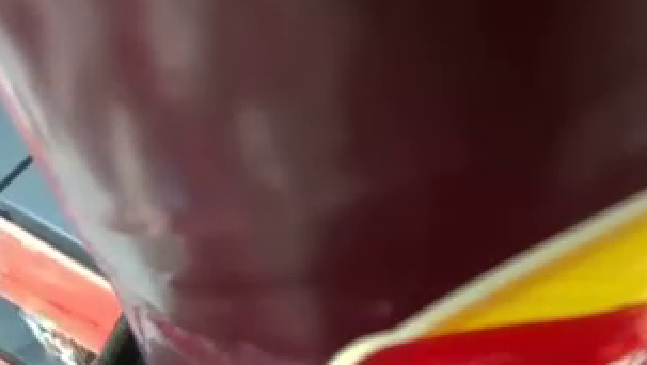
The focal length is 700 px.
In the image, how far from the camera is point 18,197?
1.135 ft

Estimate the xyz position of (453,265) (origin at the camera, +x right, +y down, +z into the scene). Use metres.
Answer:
(0.008, 0.005, 0.044)

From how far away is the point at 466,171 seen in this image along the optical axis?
0.039 meters

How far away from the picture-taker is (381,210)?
41mm

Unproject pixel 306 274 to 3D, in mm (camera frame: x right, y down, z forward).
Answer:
(-1, 6, 46)

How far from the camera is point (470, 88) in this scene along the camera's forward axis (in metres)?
0.036

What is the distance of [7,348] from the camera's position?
0.683 m

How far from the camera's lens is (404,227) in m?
0.042

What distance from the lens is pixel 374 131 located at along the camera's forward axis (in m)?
0.038

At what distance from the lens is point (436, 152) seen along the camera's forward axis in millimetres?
38

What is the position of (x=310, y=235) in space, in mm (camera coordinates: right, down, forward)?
(-1, 3, 43)

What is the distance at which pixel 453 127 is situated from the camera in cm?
3.7
